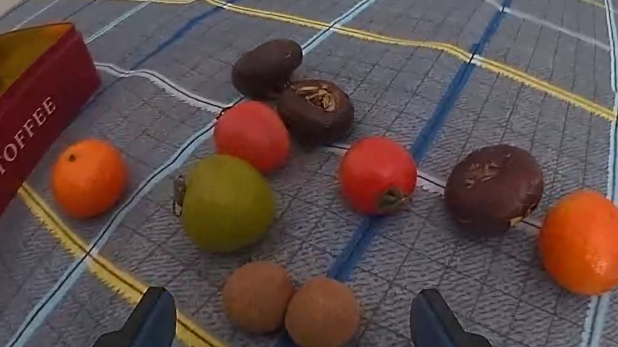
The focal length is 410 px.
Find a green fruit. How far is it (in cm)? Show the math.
Position in the image: (225, 204)
Opposite edges: (202, 158), (245, 246)
Size in the image = √((245 - 202)² + (246 - 158)²) = 98 px
Physical size ≈ 3.7 cm
Distance from the camera = focal length · physical size / size in the image = 410 · 3.7 / 98 = 15.5 cm
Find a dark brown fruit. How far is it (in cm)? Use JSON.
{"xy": [495, 186], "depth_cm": 13.8}
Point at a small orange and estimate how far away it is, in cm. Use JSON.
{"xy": [584, 237], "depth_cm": 11.3}
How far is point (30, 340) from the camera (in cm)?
14.0
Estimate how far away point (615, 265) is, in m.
0.108
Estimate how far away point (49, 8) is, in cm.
42.7
